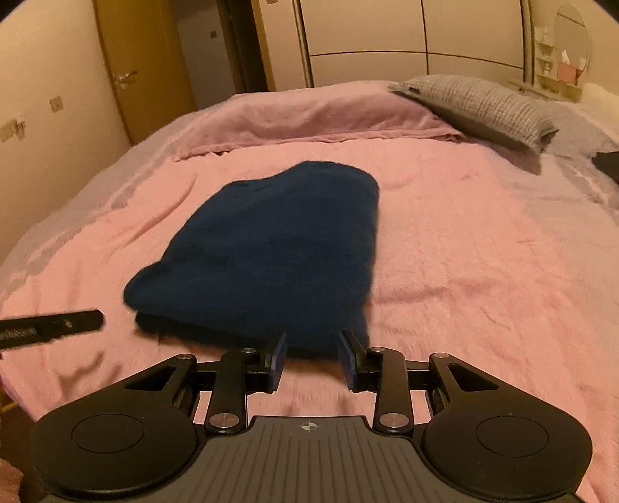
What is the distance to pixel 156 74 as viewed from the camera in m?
1.57

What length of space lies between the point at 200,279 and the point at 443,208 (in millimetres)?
342

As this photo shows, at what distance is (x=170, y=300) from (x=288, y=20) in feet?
7.37

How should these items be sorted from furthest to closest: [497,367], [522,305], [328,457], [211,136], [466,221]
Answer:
[211,136]
[466,221]
[522,305]
[497,367]
[328,457]

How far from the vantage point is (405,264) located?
0.30m

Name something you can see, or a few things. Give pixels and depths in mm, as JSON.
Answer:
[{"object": "grey checked pillow", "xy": [484, 105], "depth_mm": 490}, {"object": "mauve pillow", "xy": [310, 112], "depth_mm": 665}, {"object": "door", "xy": [132, 66], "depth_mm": 1358}, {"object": "wardrobe", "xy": [406, 43], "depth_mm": 1517}]

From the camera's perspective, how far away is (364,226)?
0.928 ft

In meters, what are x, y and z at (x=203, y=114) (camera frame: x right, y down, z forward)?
(-0.423, -0.652, 1.061)

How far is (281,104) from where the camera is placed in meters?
0.69

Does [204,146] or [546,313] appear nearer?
[546,313]

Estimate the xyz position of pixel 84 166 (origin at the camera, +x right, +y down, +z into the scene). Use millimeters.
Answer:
(-1333, -613, 1321)

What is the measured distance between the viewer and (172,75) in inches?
67.73

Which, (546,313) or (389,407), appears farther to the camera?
(546,313)

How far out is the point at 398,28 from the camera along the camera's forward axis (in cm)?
145.8

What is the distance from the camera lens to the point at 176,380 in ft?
0.24

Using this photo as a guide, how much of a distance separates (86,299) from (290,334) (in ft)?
0.99

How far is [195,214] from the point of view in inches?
13.44

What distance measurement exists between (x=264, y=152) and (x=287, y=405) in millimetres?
594
